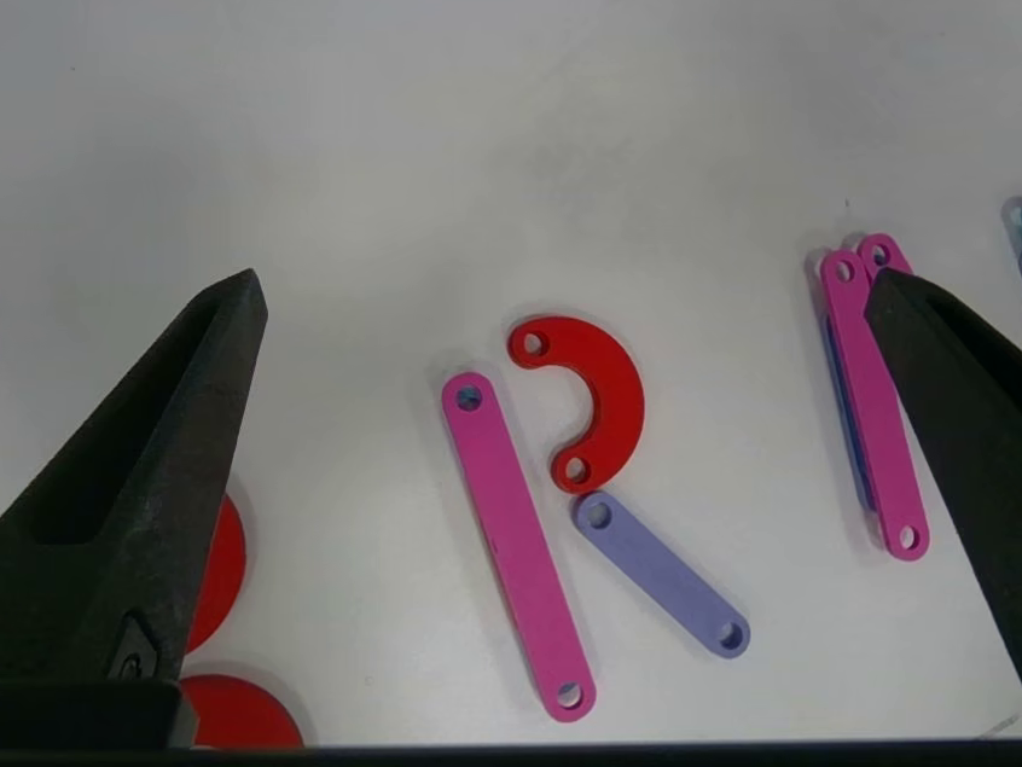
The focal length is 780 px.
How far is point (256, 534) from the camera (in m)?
0.27
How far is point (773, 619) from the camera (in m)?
0.31
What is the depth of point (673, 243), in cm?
32.3
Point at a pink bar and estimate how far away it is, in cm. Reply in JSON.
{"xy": [478, 430], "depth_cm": 28.5}
